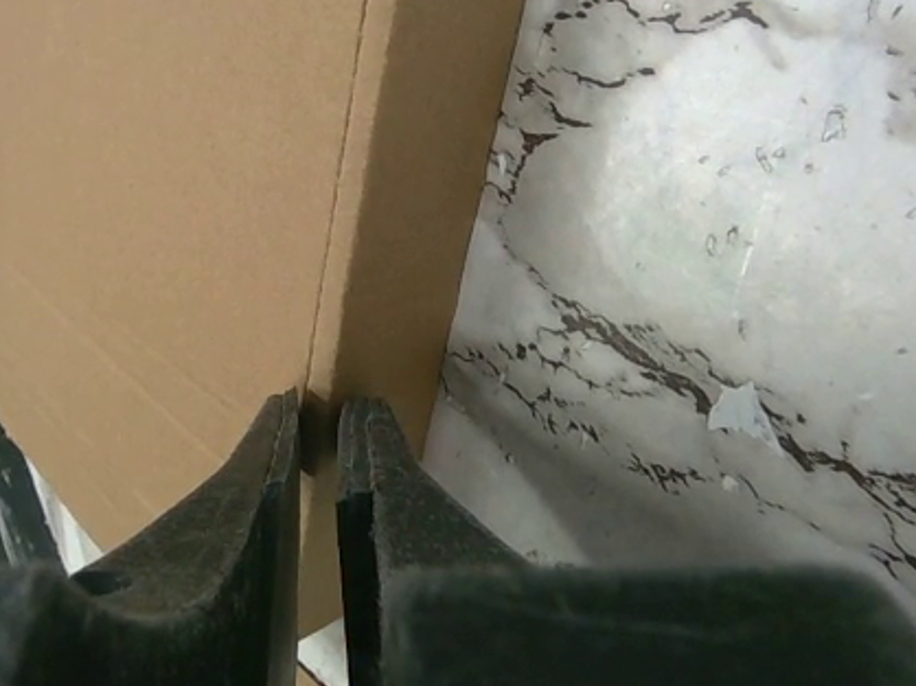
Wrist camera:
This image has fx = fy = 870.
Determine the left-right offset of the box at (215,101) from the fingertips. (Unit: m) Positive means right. -0.020
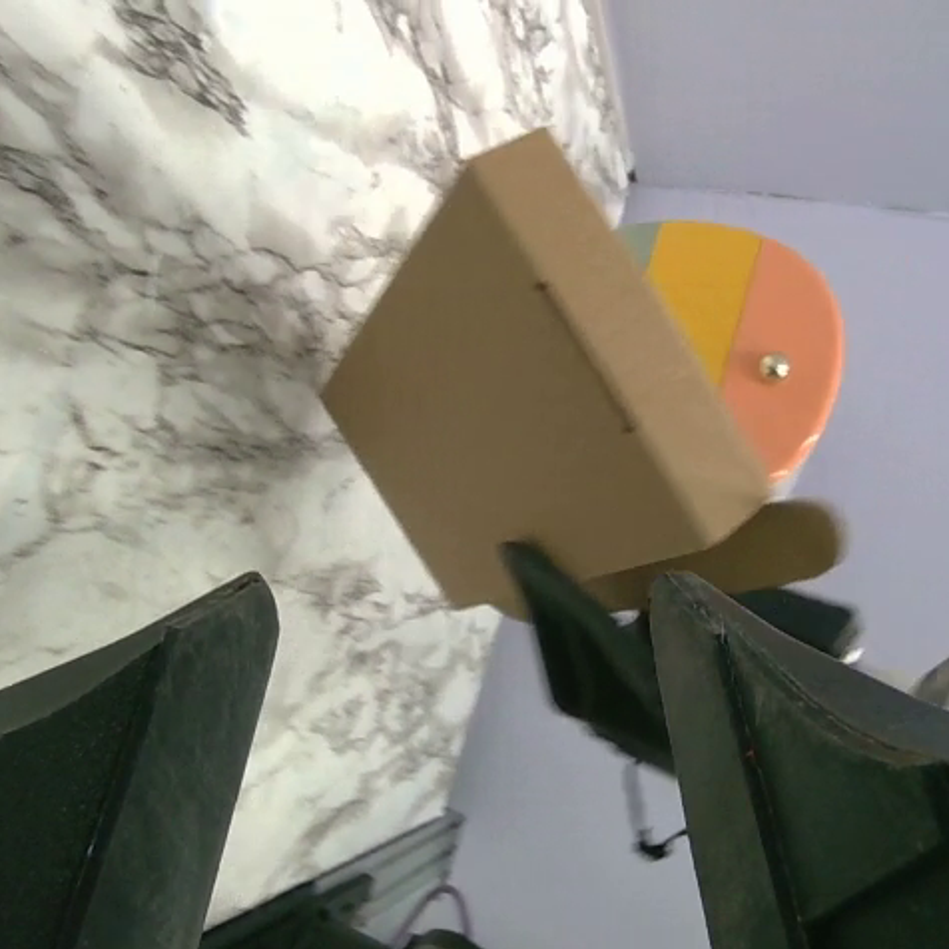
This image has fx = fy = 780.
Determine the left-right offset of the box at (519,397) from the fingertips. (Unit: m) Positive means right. +0.015
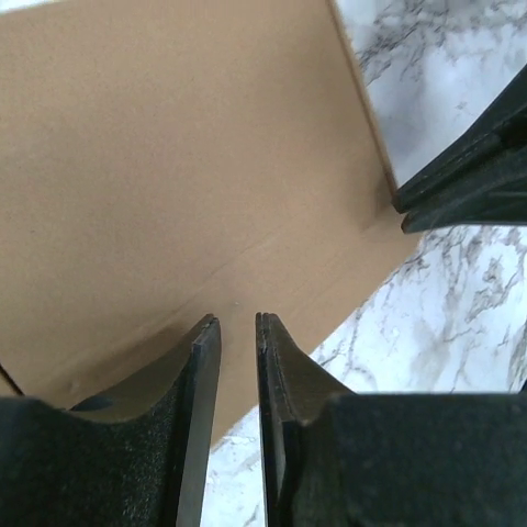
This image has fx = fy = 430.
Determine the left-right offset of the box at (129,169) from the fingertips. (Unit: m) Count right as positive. -0.037
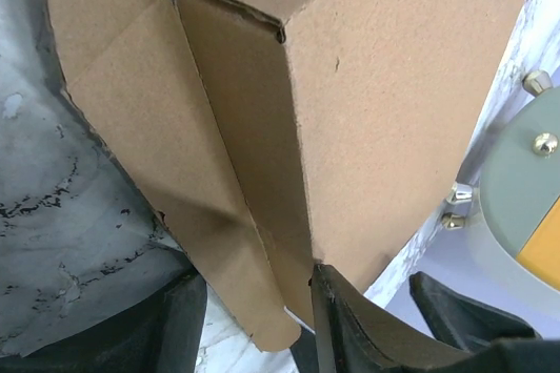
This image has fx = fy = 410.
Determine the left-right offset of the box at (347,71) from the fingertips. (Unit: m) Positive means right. +0.023
